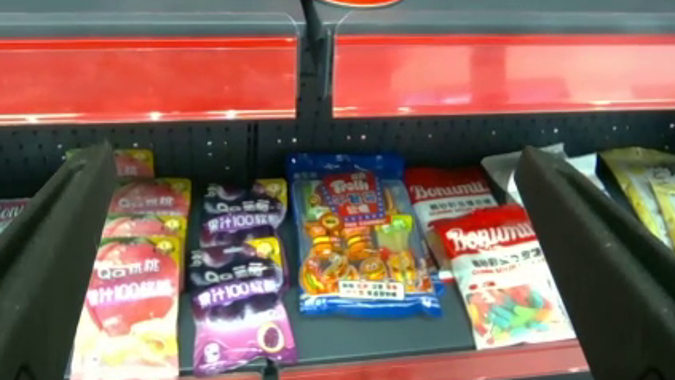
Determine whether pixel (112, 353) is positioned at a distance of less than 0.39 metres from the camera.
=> no
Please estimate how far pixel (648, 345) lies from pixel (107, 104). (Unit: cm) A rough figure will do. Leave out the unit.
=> 23
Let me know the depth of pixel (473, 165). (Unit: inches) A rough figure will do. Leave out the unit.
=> 32
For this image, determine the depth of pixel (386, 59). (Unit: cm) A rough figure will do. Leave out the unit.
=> 26
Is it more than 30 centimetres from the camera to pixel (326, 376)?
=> yes
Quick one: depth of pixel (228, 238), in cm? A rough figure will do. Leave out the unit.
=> 64
